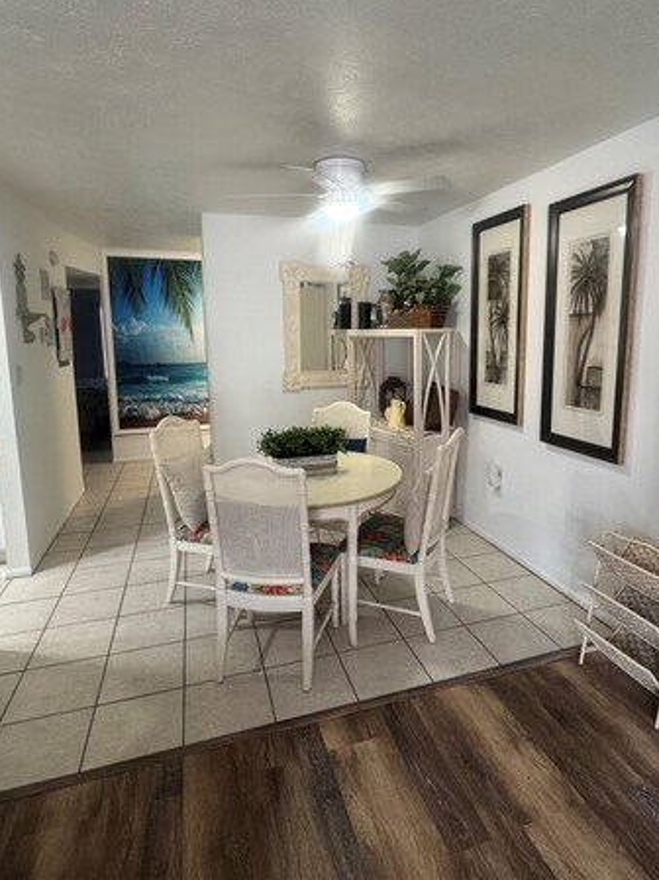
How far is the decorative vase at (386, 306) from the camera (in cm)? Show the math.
Edge pixels: (385, 289), (385, 327)
Physical size ~ 26.7 cm
Apparent size = 327 - 289 = 38 px
Focal length ~ 510 px
Distance = focal length * physical size / apparent size = 510 * 26.7 / 38 = 358.3 cm
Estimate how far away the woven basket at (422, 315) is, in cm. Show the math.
Edge pixels: (389, 316), (447, 316)
Physical size ~ 37.5 cm
Apparent size = 447 - 389 = 58 px
Distance = focal length * physical size / apparent size = 510 * 37.5 / 58 = 329.7 cm
